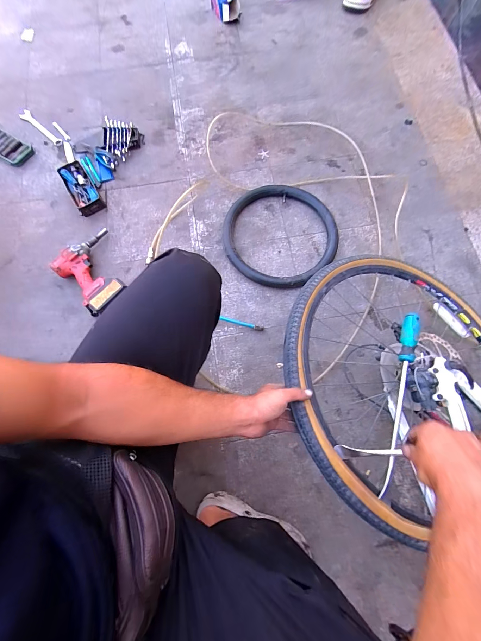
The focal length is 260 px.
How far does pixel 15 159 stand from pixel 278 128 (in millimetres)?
985

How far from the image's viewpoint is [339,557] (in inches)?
26.05

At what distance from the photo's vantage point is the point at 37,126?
40.30 inches

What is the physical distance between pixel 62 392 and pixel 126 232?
754mm

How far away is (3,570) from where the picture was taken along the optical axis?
18.9 centimetres

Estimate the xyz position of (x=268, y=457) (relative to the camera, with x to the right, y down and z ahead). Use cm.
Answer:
(7.5, 37.3, 72.3)

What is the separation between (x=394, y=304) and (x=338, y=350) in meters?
0.241

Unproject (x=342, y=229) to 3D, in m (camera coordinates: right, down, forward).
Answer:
(0.350, -0.314, 0.912)

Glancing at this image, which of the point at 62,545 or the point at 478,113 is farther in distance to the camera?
the point at 478,113

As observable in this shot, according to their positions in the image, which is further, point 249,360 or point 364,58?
point 364,58

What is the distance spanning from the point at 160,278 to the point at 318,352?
0.539 metres

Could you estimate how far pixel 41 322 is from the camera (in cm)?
84.0

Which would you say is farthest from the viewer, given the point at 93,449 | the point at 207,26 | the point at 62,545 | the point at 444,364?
the point at 207,26

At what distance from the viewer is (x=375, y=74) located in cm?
109.8

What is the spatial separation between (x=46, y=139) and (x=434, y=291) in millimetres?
1432

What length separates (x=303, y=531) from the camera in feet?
2.201

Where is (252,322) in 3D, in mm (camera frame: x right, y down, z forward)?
(37, 6, 827)

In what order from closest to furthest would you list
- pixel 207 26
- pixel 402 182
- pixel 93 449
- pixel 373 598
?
1. pixel 93 449
2. pixel 373 598
3. pixel 402 182
4. pixel 207 26

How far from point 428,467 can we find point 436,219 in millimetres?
932

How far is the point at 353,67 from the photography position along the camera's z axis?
1.107 metres

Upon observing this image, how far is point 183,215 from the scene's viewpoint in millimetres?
930

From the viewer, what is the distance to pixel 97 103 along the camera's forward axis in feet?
3.451

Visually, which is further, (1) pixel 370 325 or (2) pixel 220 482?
(1) pixel 370 325
